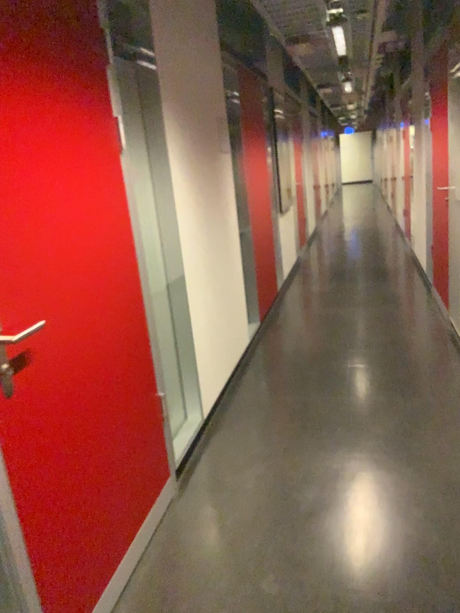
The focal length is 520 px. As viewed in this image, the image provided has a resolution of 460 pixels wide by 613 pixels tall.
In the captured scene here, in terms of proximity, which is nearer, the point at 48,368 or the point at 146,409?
the point at 48,368

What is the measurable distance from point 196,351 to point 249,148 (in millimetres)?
2242

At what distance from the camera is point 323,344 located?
12.9ft

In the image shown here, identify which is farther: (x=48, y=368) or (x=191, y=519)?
(x=191, y=519)

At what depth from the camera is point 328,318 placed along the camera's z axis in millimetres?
4492

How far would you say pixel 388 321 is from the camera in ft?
14.1

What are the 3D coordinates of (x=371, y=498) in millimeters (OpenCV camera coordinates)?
(595, 829, 2156)

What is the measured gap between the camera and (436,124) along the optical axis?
4.33 meters

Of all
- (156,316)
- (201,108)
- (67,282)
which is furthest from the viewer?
(201,108)

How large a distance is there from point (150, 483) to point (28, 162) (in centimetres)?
136

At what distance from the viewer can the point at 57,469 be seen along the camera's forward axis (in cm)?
148

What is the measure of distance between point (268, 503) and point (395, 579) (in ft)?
2.01

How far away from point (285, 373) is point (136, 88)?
2.03 meters

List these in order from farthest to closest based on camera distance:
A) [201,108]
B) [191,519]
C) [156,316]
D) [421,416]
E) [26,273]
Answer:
[201,108] → [421,416] → [156,316] → [191,519] → [26,273]

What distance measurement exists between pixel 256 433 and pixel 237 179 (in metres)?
2.02

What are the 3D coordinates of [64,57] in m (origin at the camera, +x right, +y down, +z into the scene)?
(-0.51, -0.76, 1.62)

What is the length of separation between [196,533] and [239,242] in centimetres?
230

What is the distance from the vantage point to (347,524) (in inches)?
79.4

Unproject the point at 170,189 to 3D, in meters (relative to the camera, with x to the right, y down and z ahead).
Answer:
(-0.29, -0.54, 2.52)

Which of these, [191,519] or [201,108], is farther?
[201,108]

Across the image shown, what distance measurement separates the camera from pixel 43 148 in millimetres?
1477

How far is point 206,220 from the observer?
3.07m

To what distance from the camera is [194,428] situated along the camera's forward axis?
2.70m
